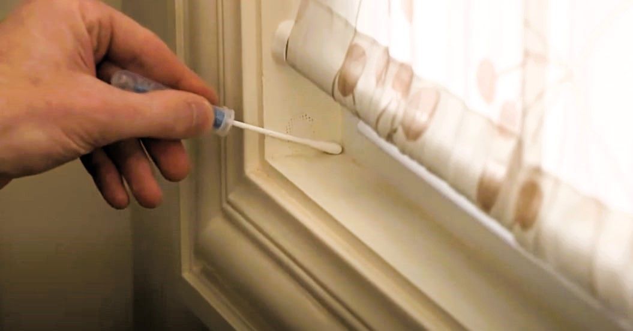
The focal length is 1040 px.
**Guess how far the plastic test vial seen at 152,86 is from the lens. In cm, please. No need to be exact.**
51

